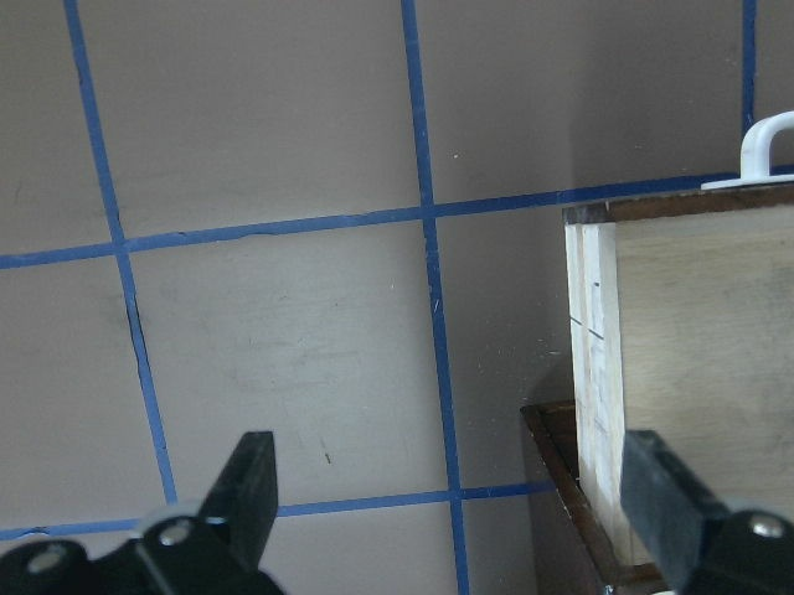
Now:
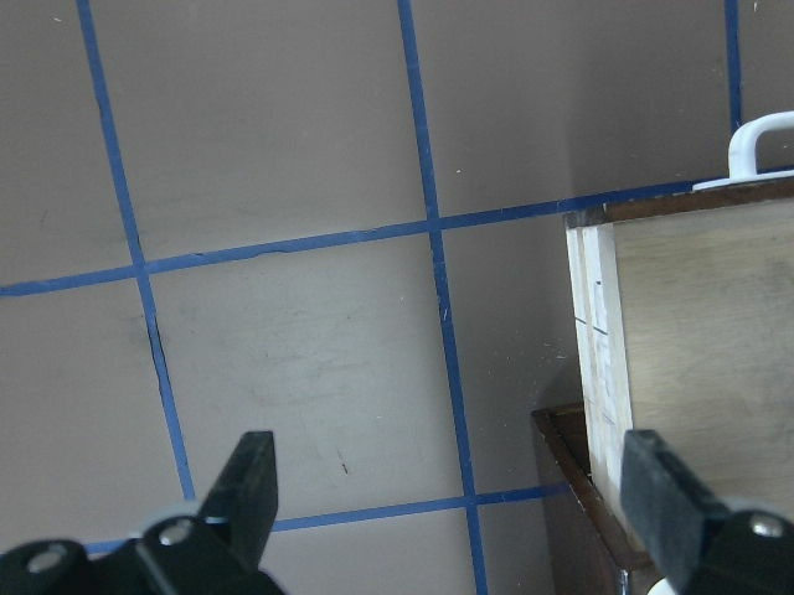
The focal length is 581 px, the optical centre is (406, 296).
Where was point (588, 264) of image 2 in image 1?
[587, 264]
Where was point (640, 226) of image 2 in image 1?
[643, 224]
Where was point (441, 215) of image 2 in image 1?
[435, 201]
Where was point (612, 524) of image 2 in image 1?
[598, 534]
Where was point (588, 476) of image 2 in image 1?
[576, 481]
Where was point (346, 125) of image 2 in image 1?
[339, 103]
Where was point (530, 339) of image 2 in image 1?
[522, 333]
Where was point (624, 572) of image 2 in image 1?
[609, 587]
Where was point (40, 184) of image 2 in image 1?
[15, 153]
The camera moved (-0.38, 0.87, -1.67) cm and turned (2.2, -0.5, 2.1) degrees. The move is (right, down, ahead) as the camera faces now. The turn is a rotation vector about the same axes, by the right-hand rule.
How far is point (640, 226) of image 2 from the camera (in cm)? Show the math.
In image 1: (643, 224)
Lens distortion: small
With the camera's turn undone = (643, 224) rotated by (-2.2, 0.5, -2.1) degrees = (646, 238)
Shift in y = 238 - 226 = 12 px
Pixels from centre = 238 - 296 = -58 px
Depth = (focal length * move down - pixels from centre * move ahead) / shift = (581 * 0.87 - (-58) * (-1.67)) / 12 = (505.47 - 96.86) / 12 = 408.61 / 12 = 34.1 cm
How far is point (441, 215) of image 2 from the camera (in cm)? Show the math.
In image 1: (435, 201)
Lens distortion: small
With the camera's turn undone = (435, 201) rotated by (-2.2, 0.5, -2.1) degrees = (437, 223)
Shift in y = 223 - 215 = 8 px, too small to triangulate
Depth by eye ~ 45.2 cm
